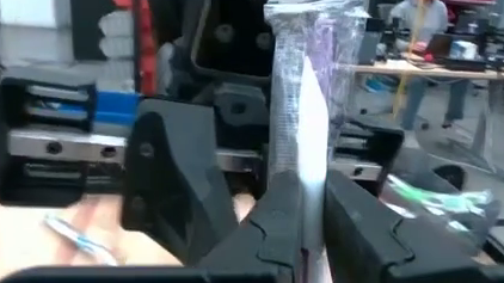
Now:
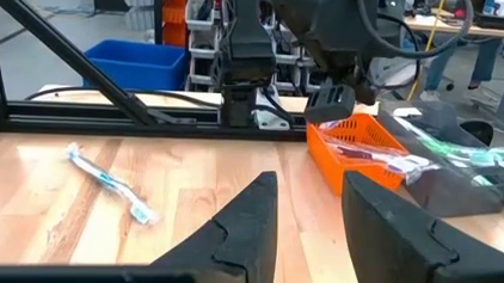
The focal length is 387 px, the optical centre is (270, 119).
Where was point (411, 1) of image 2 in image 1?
[382, 46]
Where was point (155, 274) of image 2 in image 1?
on the gripper
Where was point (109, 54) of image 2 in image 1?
hidden
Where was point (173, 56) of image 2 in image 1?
hidden
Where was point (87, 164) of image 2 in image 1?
[63, 225]
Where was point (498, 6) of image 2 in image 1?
[464, 49]
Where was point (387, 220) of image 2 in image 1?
on the gripper
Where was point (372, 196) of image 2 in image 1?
on the gripper
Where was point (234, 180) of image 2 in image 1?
hidden
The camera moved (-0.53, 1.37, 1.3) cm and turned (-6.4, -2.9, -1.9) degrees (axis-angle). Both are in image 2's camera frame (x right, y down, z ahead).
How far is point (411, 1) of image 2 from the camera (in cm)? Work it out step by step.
Match in image 1: (382, 46)
Lens distortion: small
Corrected for the turn = (382, 46) rotated by (6.4, 2.9, 1.9) degrees = (410, 3)
Parallax in y = 3 − 1 = 2 px, too small to triangulate
Depth ≈ 249.8 cm
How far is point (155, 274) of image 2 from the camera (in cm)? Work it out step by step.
Match in image 1: it moves with the camera, so can't triangulate
Depth ≈ 3.4 cm
